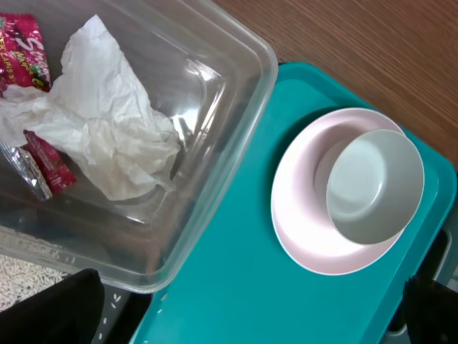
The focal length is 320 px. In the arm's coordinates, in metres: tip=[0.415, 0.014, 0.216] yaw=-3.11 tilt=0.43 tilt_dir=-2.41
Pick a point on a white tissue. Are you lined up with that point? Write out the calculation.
White tissue: at (95, 117)
Going straight down, the gripper lands at: (177, 170)
Offset right in the image ≈ -0.063 m
Offset up in the image ≈ 0.050 m
Image right, in the arm's axes = (cos(yaw), sin(yaw)) = (cos(-3.11), sin(-3.11)) = (-1.000, -0.032)
Image up, in the arm's axes = (-sin(yaw), cos(yaw)) = (0.032, -1.000)
Move = offset right × image right + offset up × image up = -0.063 × (-1.000, -0.032) + 0.050 × (0.032, -1.000) = (0.065, -0.048) m
Target = tip + move = (0.415, 0.014) + (0.065, -0.048) = (0.480, -0.034) m
Length of the move = √(0.065² + (-0.048)²) = 0.081 m
Lined up (within 0.02 m)? 0.081 ≥ 0.02, so no
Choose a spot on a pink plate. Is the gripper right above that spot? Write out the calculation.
Pink plate: at (315, 245)
Going straight down, the gripper lands at: (177, 170)
Offset right in the image ≈ 0.149 m
Offset up in the image ≈ -0.093 m
Image right, in the arm's axes = (cos(yaw), sin(yaw)) = (cos(-3.11), sin(-3.11)) = (-1.000, -0.032)
Image up, in the arm's axes = (-sin(yaw), cos(yaw)) = (0.032, -1.000)
Move = offset right × image right + offset up × image up = 0.149 × (-1.000, -0.032) + (-0.093) × (0.032, -1.000) = (-0.152, 0.088) m
Target = tip + move = (0.415, 0.014) + (-0.152, 0.088) = (0.263, 0.102) m
Length of the move = √((-0.152)² + 0.088²) = 0.176 m
Lined up (within 0.02 m)? 0.176 ≥ 0.02, so no
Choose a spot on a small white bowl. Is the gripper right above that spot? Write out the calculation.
Small white bowl: at (375, 183)
Going straight down, the gripper lands at: (177, 170)
Offset right in the image ≈ 0.225 m
Offset up in the image ≈ -0.025 m
Image right, in the arm's axes = (cos(yaw), sin(yaw)) = (cos(-3.11), sin(-3.11)) = (-1.000, -0.032)
Image up, in the arm's axes = (-sin(yaw), cos(yaw)) = (0.032, -1.000)
Move = offset right × image right + offset up × image up = 0.225 × (-1.000, -0.032) + (-0.025) × (0.032, -1.000) = (-0.226, 0.018) m
Target = tip + move = (0.415, 0.014) + (-0.226, 0.018) = (0.189, 0.032) m
Length of the move = √((-0.226)² + 0.018²) = 0.227 m
Lined up (within 0.02 m)? 0.227 ≥ 0.02, so no
